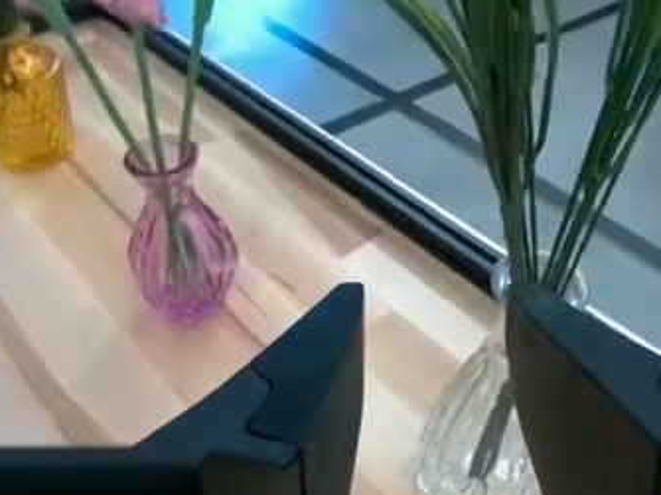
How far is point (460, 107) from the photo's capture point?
7.043 feet

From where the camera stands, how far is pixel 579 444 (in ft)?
0.26

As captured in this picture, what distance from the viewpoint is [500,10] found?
0.16m

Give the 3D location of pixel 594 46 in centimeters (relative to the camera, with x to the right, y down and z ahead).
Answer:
(107.2, -81.6, 246.8)

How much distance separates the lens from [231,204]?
0.48 metres

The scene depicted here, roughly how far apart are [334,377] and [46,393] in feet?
1.10

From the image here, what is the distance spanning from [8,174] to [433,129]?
1678 mm

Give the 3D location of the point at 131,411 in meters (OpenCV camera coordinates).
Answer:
(-0.104, 0.086, 0.356)

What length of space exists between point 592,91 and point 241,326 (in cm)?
216.0

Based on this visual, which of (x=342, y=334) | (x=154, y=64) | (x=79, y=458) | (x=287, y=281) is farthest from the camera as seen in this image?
(x=154, y=64)

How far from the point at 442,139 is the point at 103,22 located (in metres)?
1.45

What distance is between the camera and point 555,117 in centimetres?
209.5

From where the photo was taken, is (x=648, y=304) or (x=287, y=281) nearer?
(x=287, y=281)

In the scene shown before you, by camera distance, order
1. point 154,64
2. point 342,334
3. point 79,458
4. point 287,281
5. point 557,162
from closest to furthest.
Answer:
1. point 79,458
2. point 342,334
3. point 287,281
4. point 154,64
5. point 557,162

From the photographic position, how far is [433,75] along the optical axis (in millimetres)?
2304

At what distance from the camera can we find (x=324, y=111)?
2.13 meters

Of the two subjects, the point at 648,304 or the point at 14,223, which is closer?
the point at 14,223

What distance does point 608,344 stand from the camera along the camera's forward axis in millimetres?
79

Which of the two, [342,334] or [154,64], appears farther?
[154,64]

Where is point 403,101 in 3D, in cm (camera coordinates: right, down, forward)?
(25.4, -50.3, 216.9)

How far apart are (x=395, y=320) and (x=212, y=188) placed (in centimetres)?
18.4

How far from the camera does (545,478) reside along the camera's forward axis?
92 millimetres

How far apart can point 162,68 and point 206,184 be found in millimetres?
195
